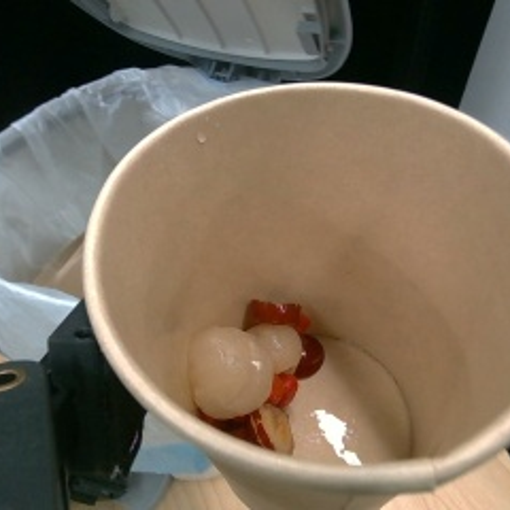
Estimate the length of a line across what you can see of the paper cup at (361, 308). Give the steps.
True size: about 7.5 cm
Endpoints: (166, 125), (507, 445)
Size in pixels = sqrt((507 - 166)^2 + (445 - 125)^2) = 468 px
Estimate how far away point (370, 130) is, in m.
0.099
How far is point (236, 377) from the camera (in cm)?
10.5
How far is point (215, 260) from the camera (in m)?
0.125
